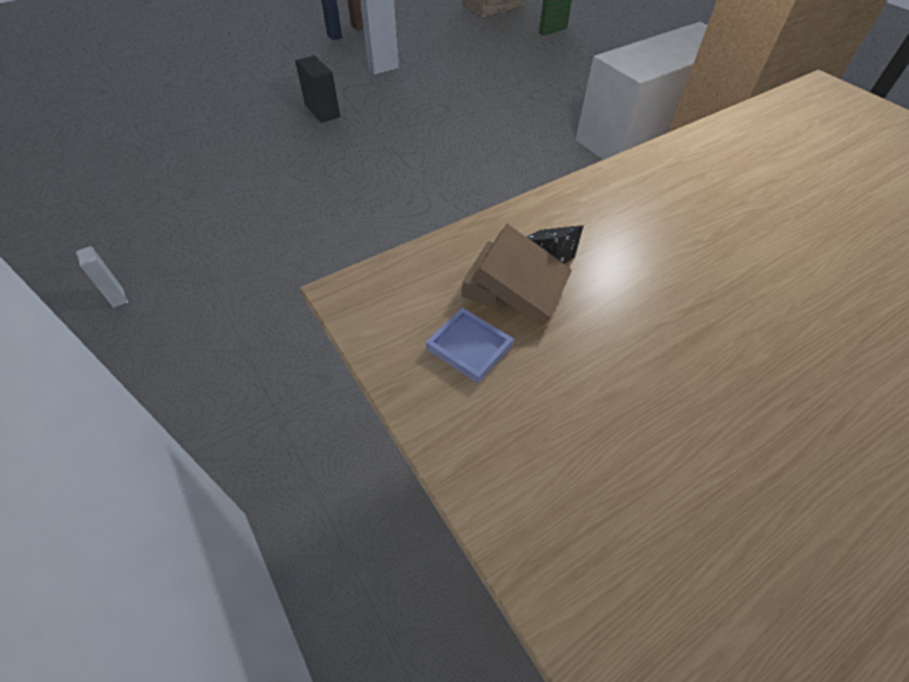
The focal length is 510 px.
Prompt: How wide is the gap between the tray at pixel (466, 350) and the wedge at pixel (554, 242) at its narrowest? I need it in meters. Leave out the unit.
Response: 0.190

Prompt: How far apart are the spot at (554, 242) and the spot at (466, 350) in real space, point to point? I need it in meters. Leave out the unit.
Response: 0.258

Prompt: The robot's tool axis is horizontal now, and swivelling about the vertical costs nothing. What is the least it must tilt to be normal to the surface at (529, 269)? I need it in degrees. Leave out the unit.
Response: 66

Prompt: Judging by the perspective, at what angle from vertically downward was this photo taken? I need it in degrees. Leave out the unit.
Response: 37

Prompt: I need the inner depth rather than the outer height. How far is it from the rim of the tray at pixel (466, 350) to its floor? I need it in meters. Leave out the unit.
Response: 0.011

